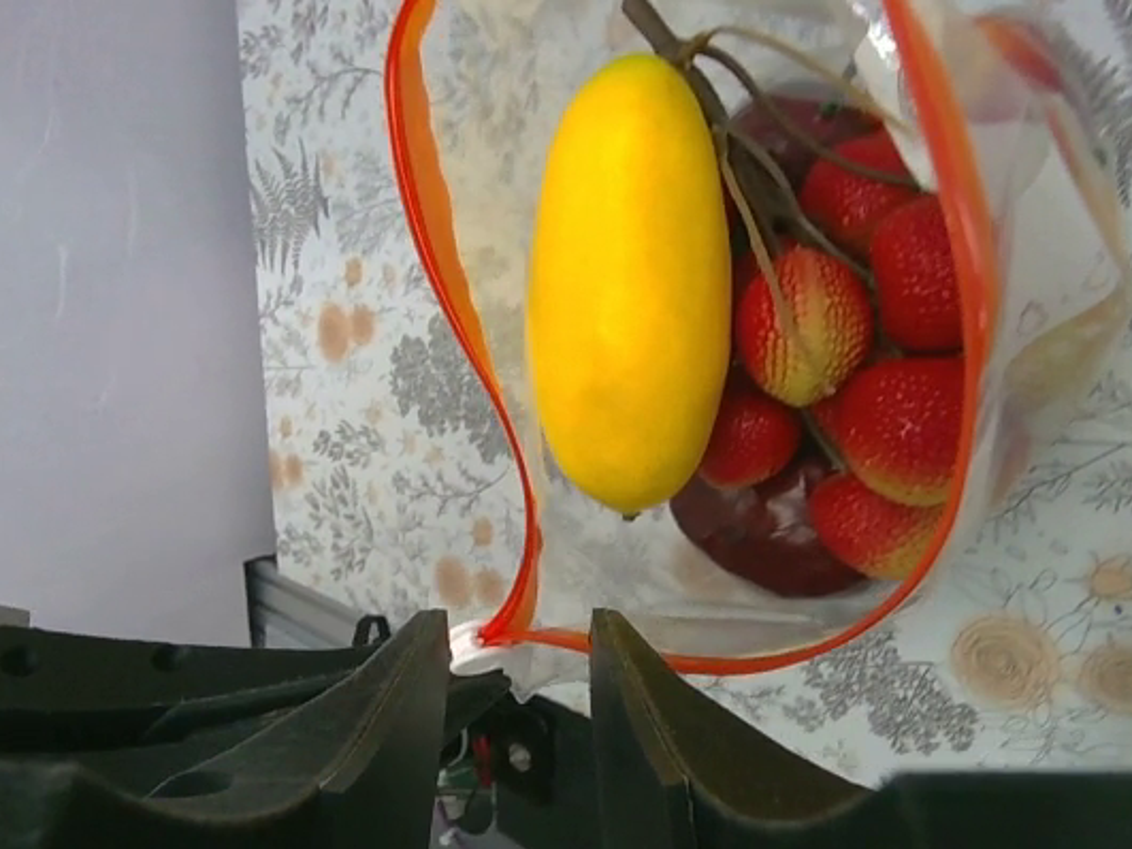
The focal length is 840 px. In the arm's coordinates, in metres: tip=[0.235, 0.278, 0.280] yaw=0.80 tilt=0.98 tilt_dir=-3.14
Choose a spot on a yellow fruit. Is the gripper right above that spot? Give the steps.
Yellow fruit: pixel (629, 280)
Where the gripper would land: (842, 520)
Error right in the image ~ -0.033 m
Error up in the image ~ 0.063 m
Image right, in the arm's axes = (cos(yaw), sin(yaw)) = (cos(0.80), sin(0.80)) = (0.697, 0.717)
Image up, in the arm's axes = (-sin(yaw), cos(yaw)) = (-0.717, 0.697)
Move = error right * image right + error up * image up = -0.033 * (0.697, 0.717) + 0.063 * (-0.717, 0.697) = (-0.068, 0.020) m
Goal = tip + move = (0.235, 0.278) + (-0.068, 0.020) = (0.167, 0.298) m
Length of the move = sqrt((-0.068)**2 + 0.020**2) = 0.071 m
Lined up (within 0.02 m)? 0.071 >= 0.02, so no
